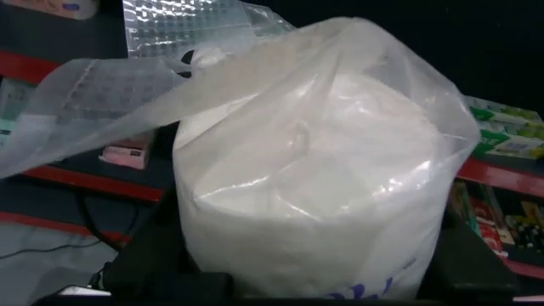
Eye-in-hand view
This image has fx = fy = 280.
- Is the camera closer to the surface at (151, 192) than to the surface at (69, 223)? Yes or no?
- Yes
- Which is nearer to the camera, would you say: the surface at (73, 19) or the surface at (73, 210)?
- The surface at (73, 19), I think.
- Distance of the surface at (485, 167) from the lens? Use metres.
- 0.464 m.
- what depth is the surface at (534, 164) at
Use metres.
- Maybe 0.484 m.
